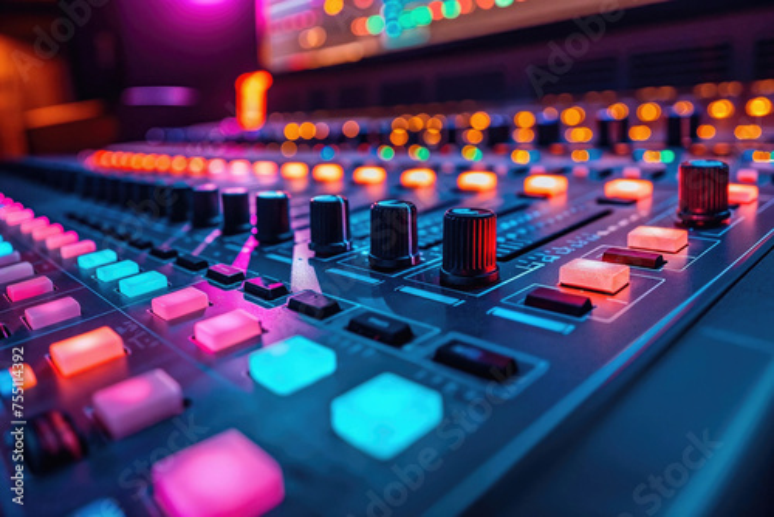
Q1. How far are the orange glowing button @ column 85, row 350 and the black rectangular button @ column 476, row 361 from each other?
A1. approx. 6.2 centimetres

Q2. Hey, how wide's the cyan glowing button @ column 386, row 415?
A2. approx. 1.4 centimetres

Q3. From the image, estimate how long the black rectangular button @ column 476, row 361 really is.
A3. approx. 1.2 centimetres

